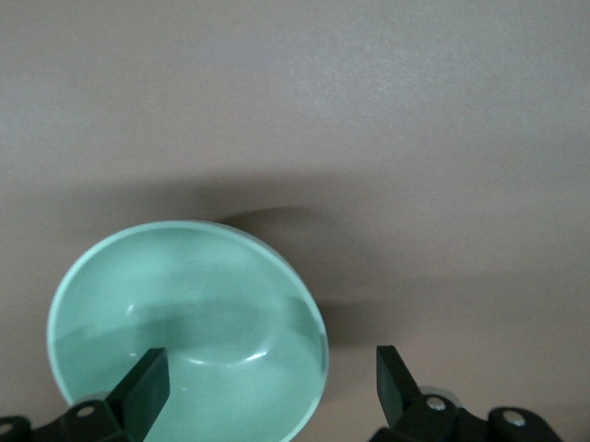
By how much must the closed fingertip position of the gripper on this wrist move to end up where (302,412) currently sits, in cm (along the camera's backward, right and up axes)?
(-1.2, 1.4, -3.5)

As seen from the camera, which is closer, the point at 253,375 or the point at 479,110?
the point at 479,110

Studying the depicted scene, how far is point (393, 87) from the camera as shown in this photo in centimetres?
18.4

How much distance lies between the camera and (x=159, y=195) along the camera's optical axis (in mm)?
201

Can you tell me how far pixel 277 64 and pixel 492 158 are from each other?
0.13m

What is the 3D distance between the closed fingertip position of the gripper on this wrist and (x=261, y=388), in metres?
0.05

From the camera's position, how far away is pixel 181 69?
0.18 meters

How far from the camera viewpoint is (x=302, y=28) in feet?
0.59

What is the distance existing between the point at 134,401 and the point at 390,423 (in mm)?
89

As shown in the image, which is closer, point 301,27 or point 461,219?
point 301,27

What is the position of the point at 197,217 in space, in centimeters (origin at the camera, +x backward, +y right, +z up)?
(-20.4, -5.7, 0.3)

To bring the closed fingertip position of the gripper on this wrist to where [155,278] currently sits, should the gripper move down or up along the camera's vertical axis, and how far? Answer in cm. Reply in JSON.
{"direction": "up", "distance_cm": 2.8}

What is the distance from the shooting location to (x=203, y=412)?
202mm

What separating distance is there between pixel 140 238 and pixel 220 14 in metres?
0.12

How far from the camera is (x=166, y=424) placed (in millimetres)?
195

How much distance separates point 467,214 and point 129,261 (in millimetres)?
187

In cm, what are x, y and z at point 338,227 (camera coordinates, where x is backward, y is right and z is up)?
(-20.3, 2.3, -0.3)

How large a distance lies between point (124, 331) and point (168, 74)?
145 mm

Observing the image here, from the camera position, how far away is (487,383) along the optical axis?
0.22m

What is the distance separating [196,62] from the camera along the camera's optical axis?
18.4 cm

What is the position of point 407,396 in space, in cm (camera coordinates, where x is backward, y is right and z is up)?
(-11.4, 3.5, -5.6)

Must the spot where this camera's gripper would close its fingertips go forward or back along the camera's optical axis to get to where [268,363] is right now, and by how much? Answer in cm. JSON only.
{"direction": "forward", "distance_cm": 4.2}

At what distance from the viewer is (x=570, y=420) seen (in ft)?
0.75

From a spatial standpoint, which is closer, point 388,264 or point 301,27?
point 301,27

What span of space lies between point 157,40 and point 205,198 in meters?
0.09
